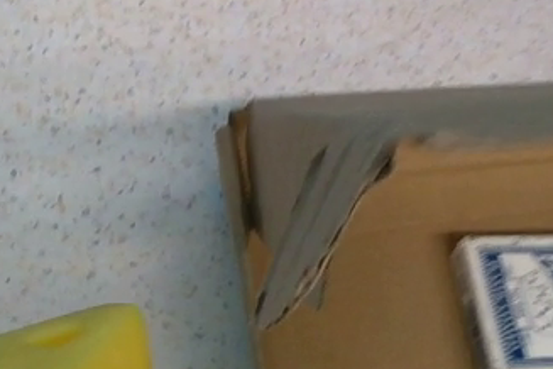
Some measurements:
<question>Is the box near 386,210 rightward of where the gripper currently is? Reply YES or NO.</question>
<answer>YES</answer>
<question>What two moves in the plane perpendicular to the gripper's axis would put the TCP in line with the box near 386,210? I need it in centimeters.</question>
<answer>1.0 cm right / 12.3 cm down</answer>
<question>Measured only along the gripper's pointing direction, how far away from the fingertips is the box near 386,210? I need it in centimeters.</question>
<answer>19.7 cm</answer>
